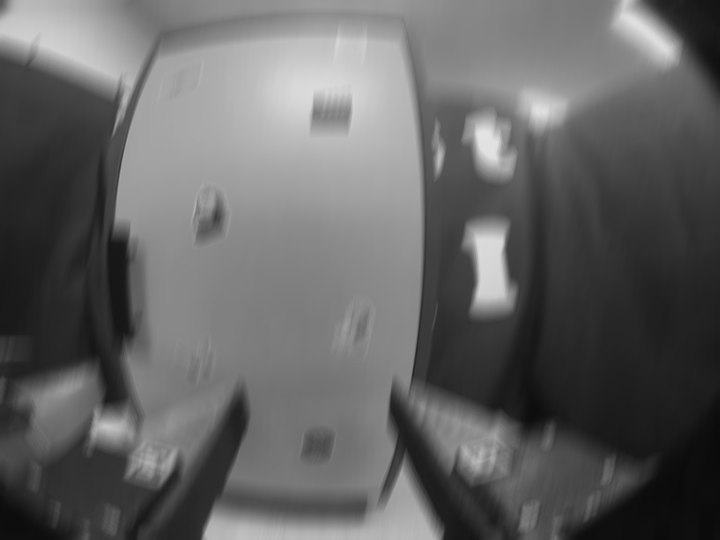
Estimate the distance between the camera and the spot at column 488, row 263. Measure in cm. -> 89.6
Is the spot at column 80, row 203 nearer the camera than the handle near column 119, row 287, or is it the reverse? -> handle near column 119, row 287
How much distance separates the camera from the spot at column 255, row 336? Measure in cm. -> 28.8
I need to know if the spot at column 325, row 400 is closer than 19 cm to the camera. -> No.
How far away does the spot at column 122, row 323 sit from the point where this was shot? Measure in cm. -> 24.6
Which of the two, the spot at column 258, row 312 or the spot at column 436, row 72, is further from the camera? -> spot at column 436, row 72
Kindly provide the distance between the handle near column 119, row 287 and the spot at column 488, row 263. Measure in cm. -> 94.3
